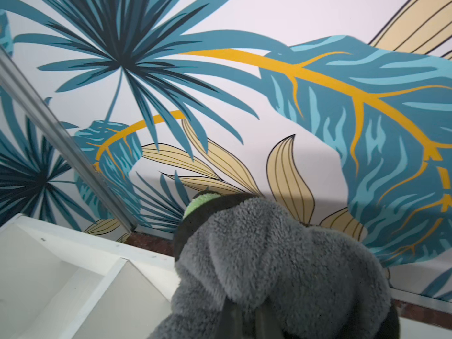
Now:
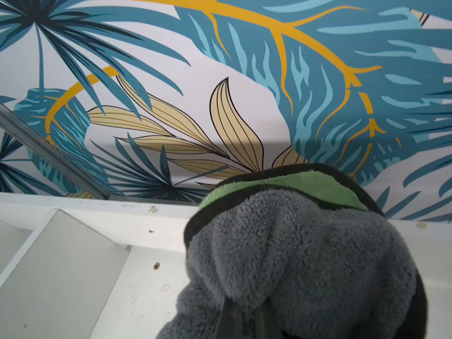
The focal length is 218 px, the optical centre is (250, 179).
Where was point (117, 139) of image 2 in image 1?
[163, 174]
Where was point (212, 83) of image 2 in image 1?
[276, 137]
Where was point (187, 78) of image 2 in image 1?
[253, 130]
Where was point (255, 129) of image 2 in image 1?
[311, 186]
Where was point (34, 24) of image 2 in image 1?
[120, 68]
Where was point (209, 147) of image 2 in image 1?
[255, 196]
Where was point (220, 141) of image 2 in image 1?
[268, 192]
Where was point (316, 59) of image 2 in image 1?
[395, 129]
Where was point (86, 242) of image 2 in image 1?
[143, 297]
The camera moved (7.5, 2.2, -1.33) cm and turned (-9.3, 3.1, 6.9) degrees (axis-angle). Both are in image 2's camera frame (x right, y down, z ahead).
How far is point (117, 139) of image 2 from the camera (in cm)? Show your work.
In image 1: (163, 174)
Lens distortion: small
Corrected for the turn = (163, 174) rotated by (9.3, -3.1, -6.9) degrees = (146, 149)
Parallax in x = 146 - 117 = 29 px
Pixels from centre = 146 - 250 = -104 px
Depth = (focal length * move right - pixels from centre * move ahead) / parallax = (218 * 7.5 - (-104) * (-1.33)) / 29 = (1635 - 138.32) / 29 = 1496.68 / 29 = 51.6 cm
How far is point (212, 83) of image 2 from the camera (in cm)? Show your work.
In image 1: (276, 137)
Lens distortion: small, but non-square pixels can throw off triangulation
Estimated depth ~ 35.3 cm
